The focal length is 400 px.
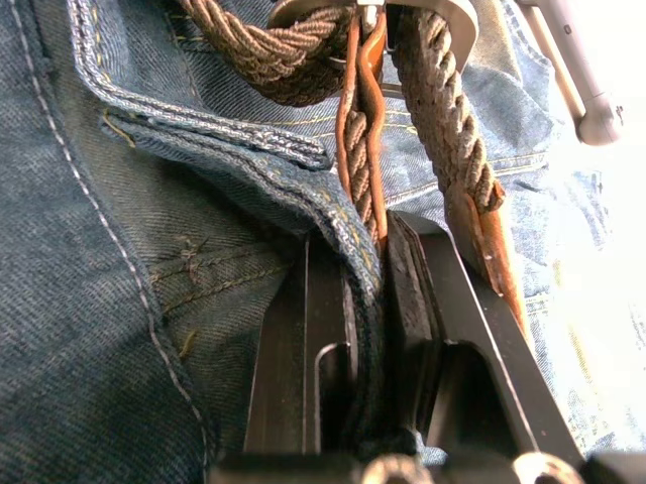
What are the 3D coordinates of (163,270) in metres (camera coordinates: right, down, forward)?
(-0.034, 0.007, 0.084)

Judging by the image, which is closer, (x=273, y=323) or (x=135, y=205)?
(x=273, y=323)

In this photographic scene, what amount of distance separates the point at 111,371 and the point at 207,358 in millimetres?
18

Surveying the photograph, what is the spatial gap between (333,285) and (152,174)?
0.179 ft

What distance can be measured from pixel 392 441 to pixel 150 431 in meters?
0.044

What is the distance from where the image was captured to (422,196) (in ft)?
0.482

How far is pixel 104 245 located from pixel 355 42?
0.069m

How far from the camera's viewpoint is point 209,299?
88 millimetres

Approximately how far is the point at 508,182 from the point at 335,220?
173mm

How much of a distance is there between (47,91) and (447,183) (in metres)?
0.089

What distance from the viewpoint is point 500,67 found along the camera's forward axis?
24.8cm

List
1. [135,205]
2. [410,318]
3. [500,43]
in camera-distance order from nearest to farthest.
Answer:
[410,318] < [135,205] < [500,43]

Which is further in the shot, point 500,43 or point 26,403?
point 500,43

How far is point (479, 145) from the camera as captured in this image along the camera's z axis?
0.256 ft

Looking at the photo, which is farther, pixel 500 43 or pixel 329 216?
pixel 500 43

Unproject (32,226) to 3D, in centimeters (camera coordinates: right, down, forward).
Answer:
(-5.5, -0.2, 7.4)

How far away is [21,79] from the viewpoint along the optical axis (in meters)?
0.083

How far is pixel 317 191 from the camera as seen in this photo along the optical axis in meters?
0.073

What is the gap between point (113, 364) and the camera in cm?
7.3

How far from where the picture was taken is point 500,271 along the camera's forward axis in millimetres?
70

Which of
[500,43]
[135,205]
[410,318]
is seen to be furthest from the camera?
[500,43]

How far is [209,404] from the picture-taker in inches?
3.15

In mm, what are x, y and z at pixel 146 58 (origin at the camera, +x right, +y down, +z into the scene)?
(-45, -46, 100)
